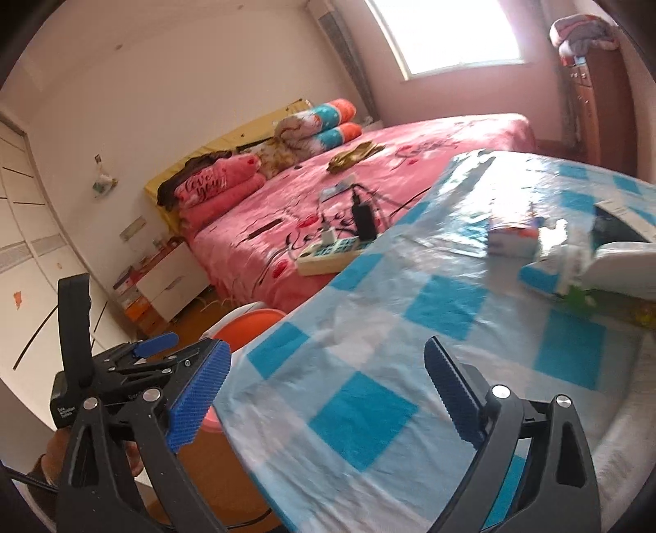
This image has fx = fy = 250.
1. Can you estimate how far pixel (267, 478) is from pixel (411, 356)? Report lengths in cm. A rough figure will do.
14 centimeters
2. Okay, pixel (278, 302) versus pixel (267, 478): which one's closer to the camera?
pixel (267, 478)
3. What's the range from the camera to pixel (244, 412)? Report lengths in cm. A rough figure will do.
18 centimeters
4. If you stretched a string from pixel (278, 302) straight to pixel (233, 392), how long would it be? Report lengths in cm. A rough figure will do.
35 centimeters
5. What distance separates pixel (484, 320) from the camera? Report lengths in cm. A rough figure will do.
16 centimeters
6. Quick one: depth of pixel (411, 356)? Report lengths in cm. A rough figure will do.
17 centimeters
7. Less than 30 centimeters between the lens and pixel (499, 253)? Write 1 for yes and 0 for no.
1
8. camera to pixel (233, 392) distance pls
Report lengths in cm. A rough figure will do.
20 centimeters
